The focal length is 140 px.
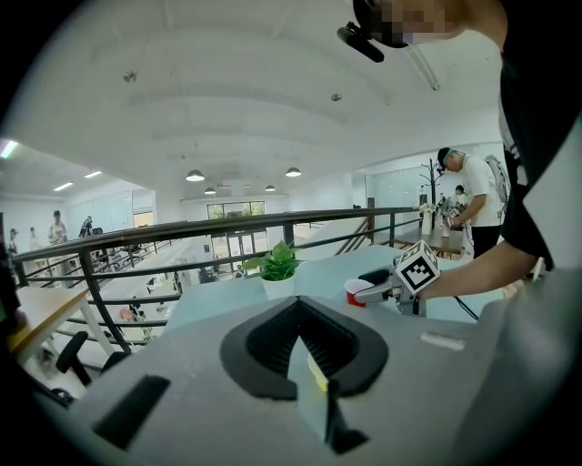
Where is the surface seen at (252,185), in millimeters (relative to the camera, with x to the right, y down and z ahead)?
(-2044, -2096, 6059)

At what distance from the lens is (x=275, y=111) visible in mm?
2854

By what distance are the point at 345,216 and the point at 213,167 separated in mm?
5889

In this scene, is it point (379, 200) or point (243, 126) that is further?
point (379, 200)

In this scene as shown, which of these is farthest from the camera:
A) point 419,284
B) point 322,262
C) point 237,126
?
point 237,126

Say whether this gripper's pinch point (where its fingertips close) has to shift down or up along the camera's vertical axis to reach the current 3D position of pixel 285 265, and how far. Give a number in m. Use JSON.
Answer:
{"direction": "down", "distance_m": 0.047}

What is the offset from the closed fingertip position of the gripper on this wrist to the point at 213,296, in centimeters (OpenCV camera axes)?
(-31.8, 19.5, 32.9)

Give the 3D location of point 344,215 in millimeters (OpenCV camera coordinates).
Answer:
(375, -116, 1036)

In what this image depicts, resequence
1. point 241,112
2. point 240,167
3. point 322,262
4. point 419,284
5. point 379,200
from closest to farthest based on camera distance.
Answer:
point 419,284, point 322,262, point 241,112, point 379,200, point 240,167

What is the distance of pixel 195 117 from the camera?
94.09 inches

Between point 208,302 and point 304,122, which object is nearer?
point 208,302

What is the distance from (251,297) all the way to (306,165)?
6157 mm

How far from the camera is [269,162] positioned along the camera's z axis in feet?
18.328

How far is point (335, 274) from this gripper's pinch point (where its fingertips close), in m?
0.533

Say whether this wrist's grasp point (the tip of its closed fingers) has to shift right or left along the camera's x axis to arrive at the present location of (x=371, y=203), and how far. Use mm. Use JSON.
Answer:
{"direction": "right", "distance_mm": 2045}

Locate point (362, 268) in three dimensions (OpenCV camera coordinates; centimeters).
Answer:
(32.1, 18.9, 61.7)

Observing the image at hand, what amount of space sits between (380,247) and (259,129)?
438.6 centimetres

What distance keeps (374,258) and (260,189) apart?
6.326 m

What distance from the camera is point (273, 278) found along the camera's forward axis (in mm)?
376

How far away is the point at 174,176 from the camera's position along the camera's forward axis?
165.14 inches

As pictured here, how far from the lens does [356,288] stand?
35.3cm

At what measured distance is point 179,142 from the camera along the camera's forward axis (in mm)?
2961

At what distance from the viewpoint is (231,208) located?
6.175 metres

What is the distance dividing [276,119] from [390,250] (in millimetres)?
4133

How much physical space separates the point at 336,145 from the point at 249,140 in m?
2.883

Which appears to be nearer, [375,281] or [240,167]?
[375,281]

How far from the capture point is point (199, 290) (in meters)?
0.465
